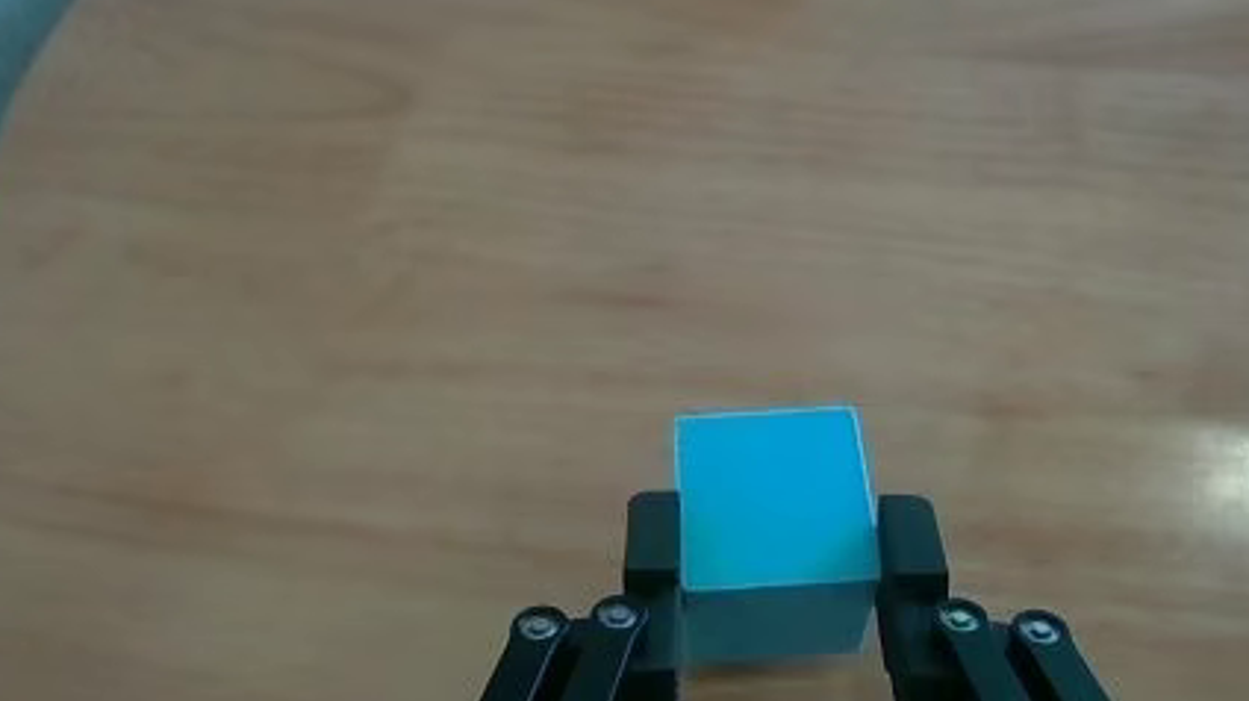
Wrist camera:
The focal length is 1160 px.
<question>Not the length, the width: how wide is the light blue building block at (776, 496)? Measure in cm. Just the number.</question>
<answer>2.9</answer>
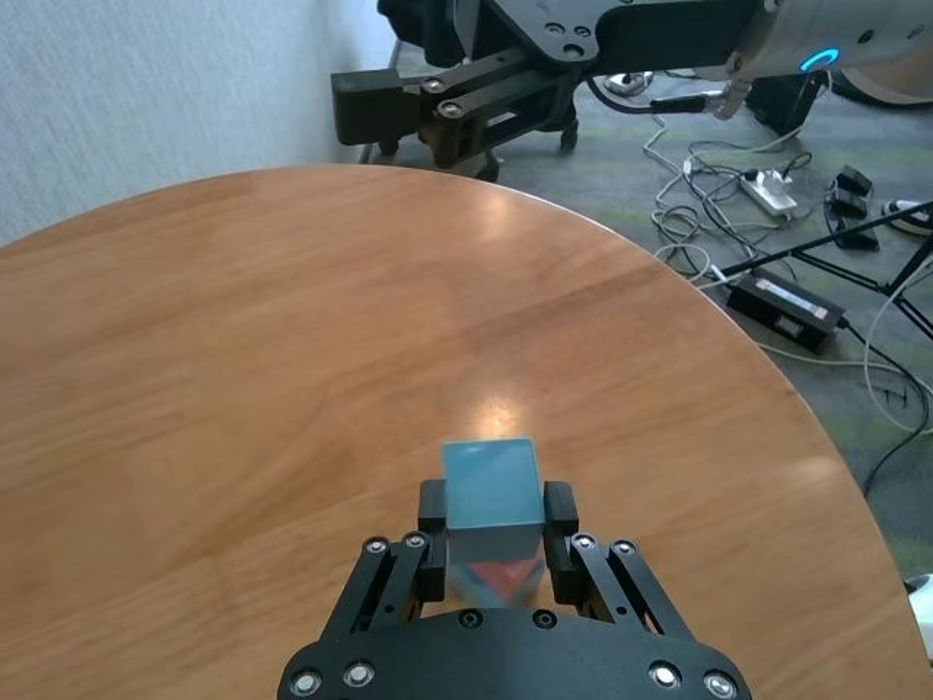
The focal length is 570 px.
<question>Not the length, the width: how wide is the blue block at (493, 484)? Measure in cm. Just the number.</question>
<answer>2.9</answer>
